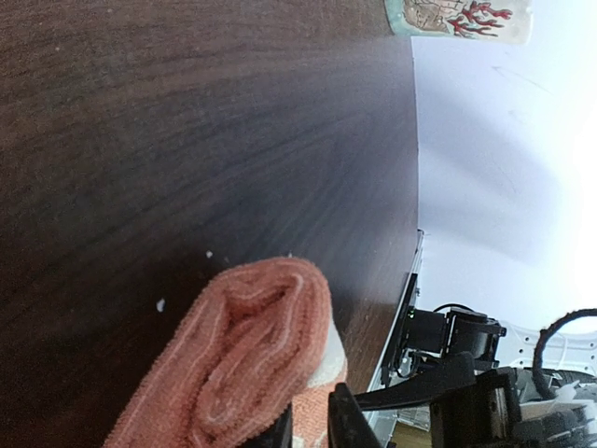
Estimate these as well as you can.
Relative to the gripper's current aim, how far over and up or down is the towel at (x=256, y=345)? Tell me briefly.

Move the gripper 1.3 cm to the left and 3.1 cm up.

